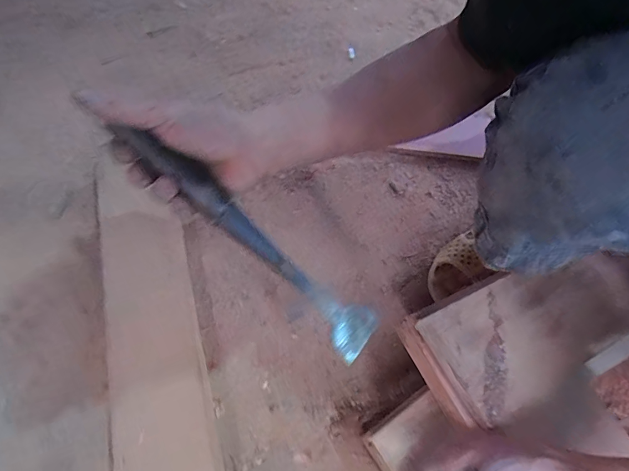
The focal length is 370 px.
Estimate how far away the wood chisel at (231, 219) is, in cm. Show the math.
Edges: (111, 121), (358, 356)
Actual span ≈ 29.9 cm
Apparent span = √((358 - 111)² + (356 - 121)²) = 341 px
Depth = focal length × actual span / apparent span = 370 × 29.9 / 341 = 32.4 cm
